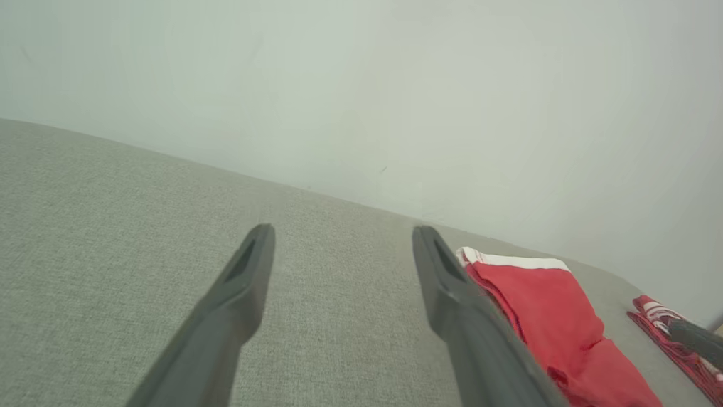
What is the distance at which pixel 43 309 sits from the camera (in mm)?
177

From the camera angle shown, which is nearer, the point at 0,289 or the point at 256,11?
the point at 0,289

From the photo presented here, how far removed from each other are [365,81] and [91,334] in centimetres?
52.6

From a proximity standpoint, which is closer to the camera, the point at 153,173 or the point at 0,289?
the point at 0,289

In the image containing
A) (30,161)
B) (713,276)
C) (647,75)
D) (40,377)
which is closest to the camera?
(40,377)

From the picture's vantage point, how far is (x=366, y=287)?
30.2 centimetres

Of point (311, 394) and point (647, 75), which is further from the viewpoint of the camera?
point (647, 75)

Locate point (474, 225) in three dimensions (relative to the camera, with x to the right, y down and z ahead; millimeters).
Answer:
(245, 48, 765)

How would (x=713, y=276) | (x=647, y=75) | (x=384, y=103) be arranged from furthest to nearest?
(x=713, y=276)
(x=647, y=75)
(x=384, y=103)

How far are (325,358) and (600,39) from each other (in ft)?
2.376

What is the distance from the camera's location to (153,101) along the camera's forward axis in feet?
1.760

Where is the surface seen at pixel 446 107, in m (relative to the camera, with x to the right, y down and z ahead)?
(0.151, -0.172, 0.640)

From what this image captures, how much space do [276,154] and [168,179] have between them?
11.04 inches

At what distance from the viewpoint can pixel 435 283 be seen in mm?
86

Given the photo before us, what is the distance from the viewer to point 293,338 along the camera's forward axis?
0.741ft

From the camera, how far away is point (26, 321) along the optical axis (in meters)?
0.168

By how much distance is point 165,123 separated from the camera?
55.5 cm

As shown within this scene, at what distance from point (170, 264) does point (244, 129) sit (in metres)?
0.390

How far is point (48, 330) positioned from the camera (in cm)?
16.9

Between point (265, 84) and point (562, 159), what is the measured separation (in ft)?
1.979

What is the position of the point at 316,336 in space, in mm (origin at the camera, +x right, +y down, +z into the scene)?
(-31, 93, 234)

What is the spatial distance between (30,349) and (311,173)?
1.673 feet

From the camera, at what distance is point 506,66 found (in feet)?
2.063
